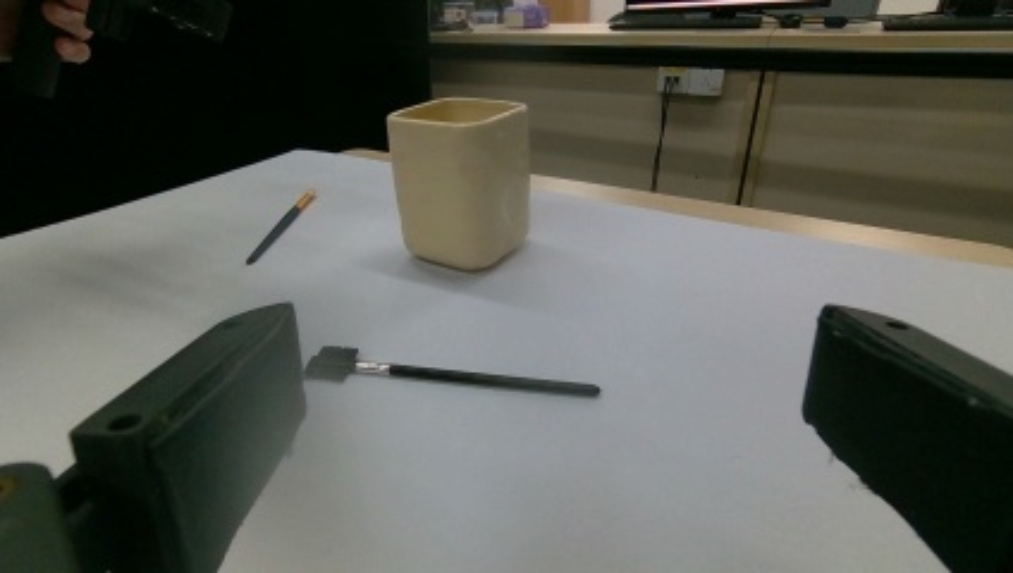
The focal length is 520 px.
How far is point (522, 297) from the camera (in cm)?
35.8
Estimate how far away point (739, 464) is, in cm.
22.9
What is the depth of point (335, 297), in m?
0.37
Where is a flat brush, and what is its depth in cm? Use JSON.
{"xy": [479, 380], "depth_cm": 28.2}
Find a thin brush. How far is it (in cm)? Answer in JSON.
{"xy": [280, 225], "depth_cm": 48.4}
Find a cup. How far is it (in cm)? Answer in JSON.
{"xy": [462, 182], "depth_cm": 34.7}
